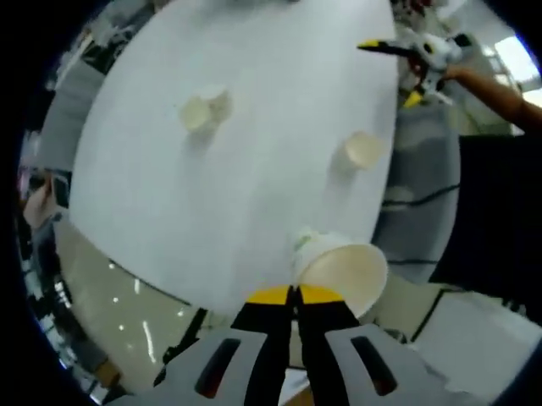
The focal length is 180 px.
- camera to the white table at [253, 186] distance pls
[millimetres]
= 393
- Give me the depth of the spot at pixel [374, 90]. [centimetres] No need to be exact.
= 39
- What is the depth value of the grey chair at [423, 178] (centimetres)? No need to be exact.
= 36
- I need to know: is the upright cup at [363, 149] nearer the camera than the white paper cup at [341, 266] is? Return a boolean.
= false
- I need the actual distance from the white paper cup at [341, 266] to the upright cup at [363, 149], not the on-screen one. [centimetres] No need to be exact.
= 27
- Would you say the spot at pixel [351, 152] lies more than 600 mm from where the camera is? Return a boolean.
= false
